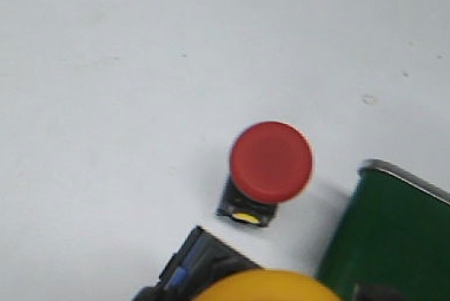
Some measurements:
the red button grip opening (centimetres): 3.7
